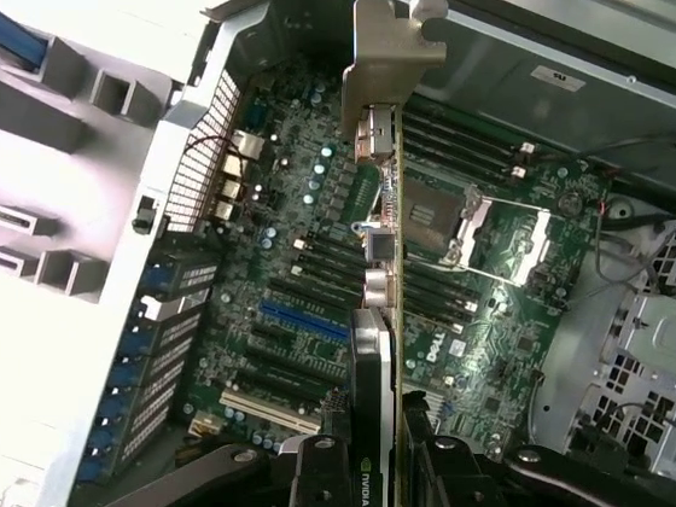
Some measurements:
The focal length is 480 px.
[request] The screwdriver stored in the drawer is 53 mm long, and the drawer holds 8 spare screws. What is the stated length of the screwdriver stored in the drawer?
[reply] The screwdriver is 53 mm long.
[request] Between pixel 602,347 and pixel 316,175, how far is it in cm? Number only.
[reply] 29.6
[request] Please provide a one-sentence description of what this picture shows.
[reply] A gripper is holding a computer expansion card above a green circuit board inside an open computer case.
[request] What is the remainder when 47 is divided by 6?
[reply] The remainder is 5
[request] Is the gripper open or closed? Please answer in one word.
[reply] Closed
[request] So how far away from us is pixel 129,62 in this picture in cm? Number only.
[reply] 41.5
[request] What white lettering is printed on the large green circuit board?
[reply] The word DELL
[request] For this image, determine the depth of the gpu at 373,357. (Unit: cm) Number only.
[reply] 13.5
[request] pixel 663,496 vs pixel 122,11, which is further away
[reply] pixel 122,11
